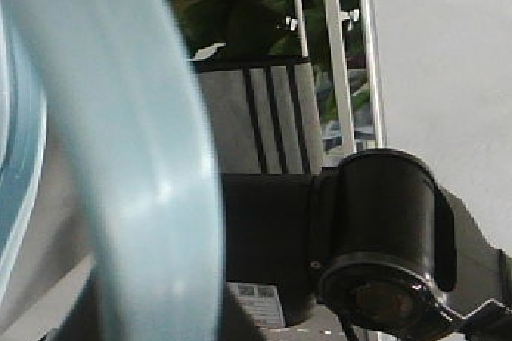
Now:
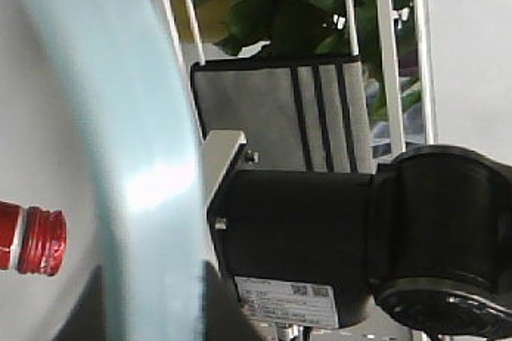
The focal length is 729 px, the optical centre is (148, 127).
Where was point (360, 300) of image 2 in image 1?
[303, 300]
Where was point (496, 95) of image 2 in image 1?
[442, 94]
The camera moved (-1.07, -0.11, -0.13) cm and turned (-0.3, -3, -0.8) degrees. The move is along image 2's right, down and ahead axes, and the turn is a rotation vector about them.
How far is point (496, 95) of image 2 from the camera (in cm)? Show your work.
Match in image 1: (442, 94)
Lens distortion: small
Corrected for the turn = (442, 94) rotated by (0.3, 3, 0.8) degrees = (488, 94)
Disparity in x = 488 - 496 = -8 px, too small to triangulate
Estimated depth ~ 107.1 cm
